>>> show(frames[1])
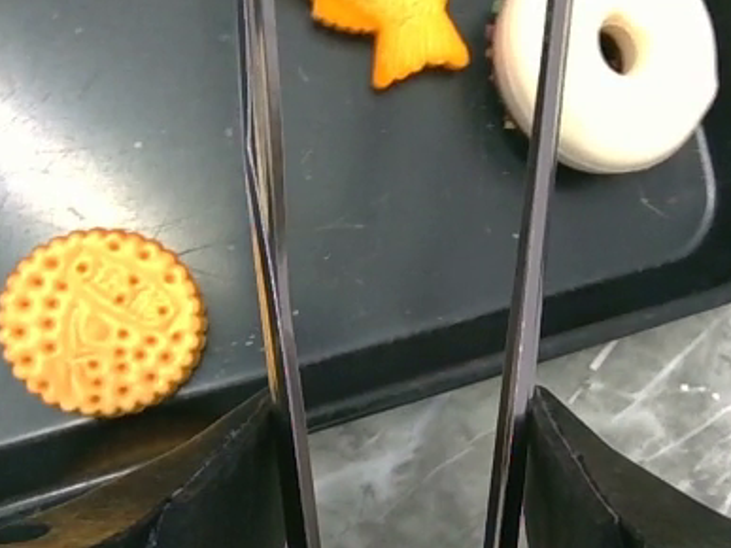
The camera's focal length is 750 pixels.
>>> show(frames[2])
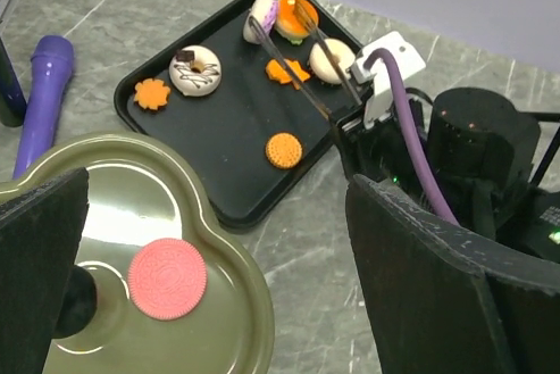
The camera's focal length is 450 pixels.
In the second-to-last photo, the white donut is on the right.
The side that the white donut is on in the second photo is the left.
